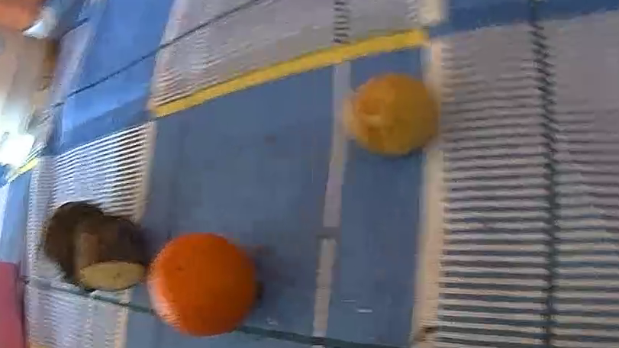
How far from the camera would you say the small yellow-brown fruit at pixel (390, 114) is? Approximately 13.4 centimeters.
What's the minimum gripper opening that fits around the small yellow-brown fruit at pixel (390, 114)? Maybe 2.8 centimeters.
